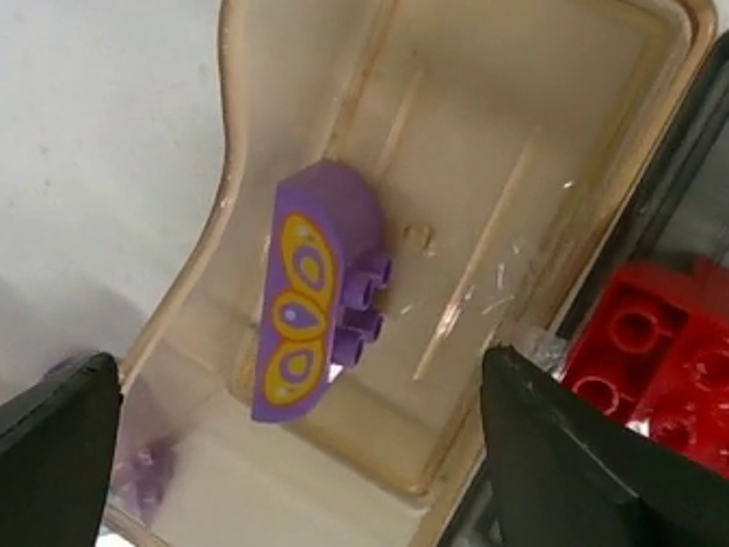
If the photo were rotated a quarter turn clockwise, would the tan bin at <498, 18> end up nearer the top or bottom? bottom
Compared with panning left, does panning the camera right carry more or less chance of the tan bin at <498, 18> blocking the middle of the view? more
